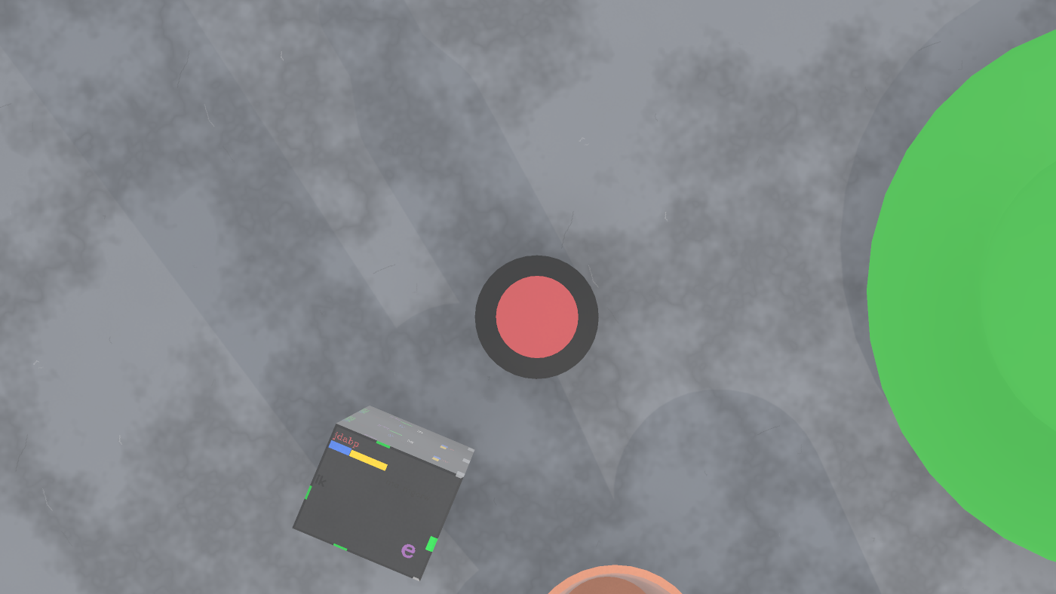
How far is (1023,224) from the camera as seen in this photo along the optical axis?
1044 millimetres

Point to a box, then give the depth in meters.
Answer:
(384, 490), 0.861 meters

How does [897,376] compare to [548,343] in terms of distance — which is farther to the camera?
[897,376]

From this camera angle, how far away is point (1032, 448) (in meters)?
1.039

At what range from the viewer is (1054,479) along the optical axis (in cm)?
103.6

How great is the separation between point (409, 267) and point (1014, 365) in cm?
24.8

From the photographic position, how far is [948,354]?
1037 mm

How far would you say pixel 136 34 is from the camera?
104.8 centimetres

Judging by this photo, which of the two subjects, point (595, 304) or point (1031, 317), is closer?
point (595, 304)

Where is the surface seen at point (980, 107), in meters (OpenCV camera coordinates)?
(0.181, -0.076, 1.031)

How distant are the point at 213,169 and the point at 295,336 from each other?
2.97 inches

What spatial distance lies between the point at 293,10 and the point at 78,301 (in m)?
0.146

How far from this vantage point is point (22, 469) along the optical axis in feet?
3.434

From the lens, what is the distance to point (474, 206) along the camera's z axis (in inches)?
41.25

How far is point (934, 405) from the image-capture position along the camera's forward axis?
1.032 m

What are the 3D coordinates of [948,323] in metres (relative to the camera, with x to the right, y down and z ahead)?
(0.169, 0.010, 1.038)

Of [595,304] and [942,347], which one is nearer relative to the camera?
[595,304]

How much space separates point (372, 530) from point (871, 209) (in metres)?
0.290
